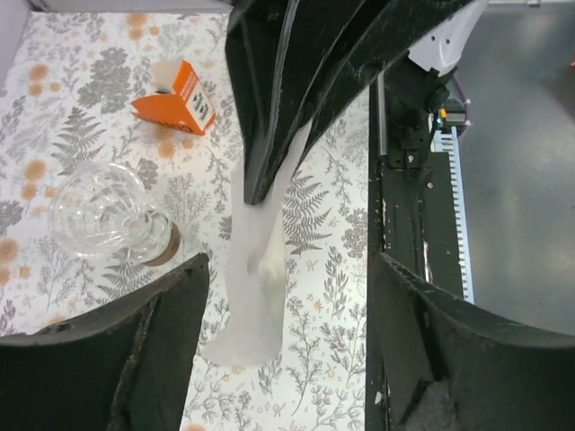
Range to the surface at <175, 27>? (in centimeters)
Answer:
Its depth is about 70.2 cm.
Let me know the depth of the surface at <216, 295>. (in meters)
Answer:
0.537 m or so.
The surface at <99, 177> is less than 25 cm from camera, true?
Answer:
No.
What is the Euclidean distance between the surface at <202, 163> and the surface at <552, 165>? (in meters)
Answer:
About 0.580 m, straight-line.
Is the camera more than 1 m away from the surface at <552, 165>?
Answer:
No.
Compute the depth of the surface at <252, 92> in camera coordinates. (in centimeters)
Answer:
16.2 cm.
